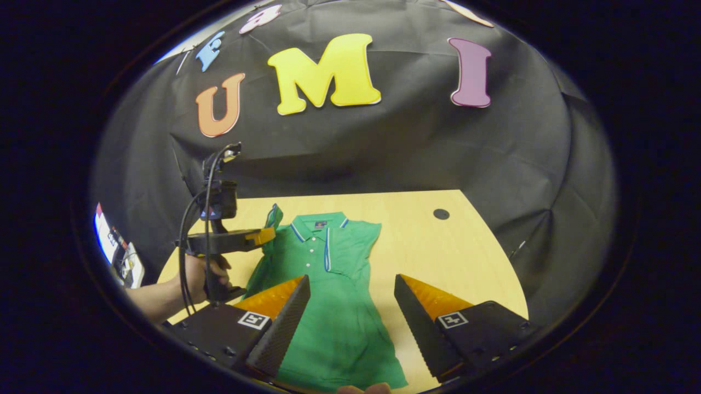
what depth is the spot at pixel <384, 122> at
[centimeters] 48.1 cm
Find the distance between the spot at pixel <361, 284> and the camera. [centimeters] 32.5 cm
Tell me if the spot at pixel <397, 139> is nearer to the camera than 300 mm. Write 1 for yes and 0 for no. 0
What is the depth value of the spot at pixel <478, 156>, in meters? 0.488 m
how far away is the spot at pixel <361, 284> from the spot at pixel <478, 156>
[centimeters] 60.0 cm
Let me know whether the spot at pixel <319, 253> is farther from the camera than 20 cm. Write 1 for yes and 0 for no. 1
